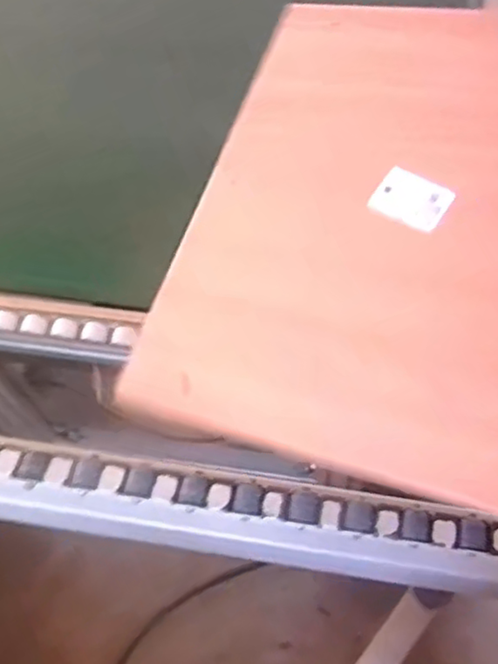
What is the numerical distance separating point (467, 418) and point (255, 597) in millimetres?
1113

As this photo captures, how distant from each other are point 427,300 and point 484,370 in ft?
0.219

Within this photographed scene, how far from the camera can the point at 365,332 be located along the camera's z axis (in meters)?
0.476

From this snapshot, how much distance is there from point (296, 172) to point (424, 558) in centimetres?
35.3

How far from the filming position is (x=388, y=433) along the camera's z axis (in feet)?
1.492

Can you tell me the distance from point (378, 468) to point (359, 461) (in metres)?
0.014

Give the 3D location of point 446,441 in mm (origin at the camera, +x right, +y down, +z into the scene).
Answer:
(132, 73, 437)

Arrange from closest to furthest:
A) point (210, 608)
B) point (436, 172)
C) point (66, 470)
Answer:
point (436, 172) < point (66, 470) < point (210, 608)

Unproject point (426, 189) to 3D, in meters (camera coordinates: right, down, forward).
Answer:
(0.141, -0.113, 0.510)

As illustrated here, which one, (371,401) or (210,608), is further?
(210,608)

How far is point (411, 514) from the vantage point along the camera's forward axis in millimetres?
569

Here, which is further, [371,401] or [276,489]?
[276,489]

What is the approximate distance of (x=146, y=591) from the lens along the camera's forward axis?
4.634ft

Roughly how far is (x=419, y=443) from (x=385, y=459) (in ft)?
0.086

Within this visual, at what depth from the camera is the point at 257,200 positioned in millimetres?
560

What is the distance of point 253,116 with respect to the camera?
0.597 m

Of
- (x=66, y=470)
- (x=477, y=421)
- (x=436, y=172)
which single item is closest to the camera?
(x=477, y=421)

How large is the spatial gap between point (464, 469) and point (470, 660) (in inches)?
43.22

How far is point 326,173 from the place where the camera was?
55.2 centimetres

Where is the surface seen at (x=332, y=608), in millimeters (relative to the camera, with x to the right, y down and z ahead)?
(178, 579, 1416)

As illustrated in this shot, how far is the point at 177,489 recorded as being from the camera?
0.609 metres

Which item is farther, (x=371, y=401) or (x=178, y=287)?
(x=178, y=287)

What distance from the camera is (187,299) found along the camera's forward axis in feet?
1.760
